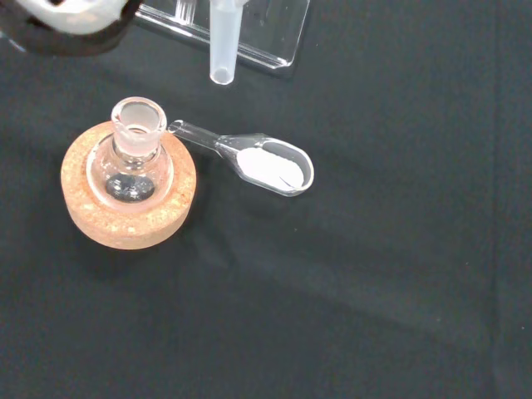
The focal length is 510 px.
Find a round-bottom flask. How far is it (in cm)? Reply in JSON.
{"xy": [130, 168], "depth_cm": 28.3}
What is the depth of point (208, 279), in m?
0.32
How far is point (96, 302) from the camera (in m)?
0.30
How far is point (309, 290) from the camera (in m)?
0.34
